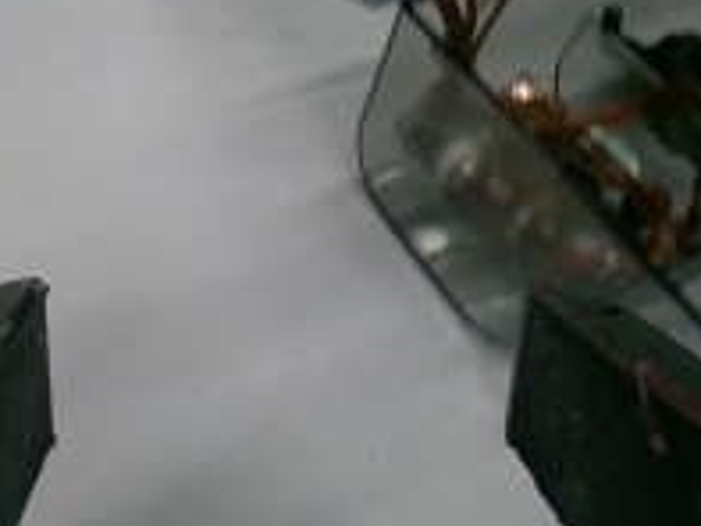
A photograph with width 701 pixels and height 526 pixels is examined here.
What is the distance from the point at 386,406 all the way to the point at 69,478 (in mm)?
60

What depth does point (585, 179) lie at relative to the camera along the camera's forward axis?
0.575 ft

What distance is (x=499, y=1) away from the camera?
14.5 cm

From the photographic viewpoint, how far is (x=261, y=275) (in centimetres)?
15.8

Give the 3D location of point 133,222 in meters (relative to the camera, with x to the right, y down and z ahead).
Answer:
(-0.045, -0.009, 0.156)

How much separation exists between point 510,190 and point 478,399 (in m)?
0.04

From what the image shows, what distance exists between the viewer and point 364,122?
168 mm

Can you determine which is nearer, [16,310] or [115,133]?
[16,310]

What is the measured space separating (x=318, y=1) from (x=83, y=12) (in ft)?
0.20

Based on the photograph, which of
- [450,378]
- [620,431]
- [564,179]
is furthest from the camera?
[450,378]

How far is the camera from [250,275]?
15.7cm

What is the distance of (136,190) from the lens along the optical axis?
16.1 cm

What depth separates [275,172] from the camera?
0.17m

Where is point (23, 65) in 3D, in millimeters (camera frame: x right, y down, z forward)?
(-76, -46, 172)

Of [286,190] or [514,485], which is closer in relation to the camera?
[514,485]

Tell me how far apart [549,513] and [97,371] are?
86 mm

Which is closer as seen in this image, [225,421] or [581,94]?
[225,421]

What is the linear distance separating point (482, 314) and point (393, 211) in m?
0.03

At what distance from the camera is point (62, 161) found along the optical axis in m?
0.16

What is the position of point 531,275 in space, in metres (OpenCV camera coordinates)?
(0.031, 0.002, 0.146)

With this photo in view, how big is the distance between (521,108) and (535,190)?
43mm

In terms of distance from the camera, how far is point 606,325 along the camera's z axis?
85 mm

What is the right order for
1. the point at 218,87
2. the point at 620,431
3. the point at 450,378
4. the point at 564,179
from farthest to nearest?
1. the point at 218,87
2. the point at 450,378
3. the point at 564,179
4. the point at 620,431
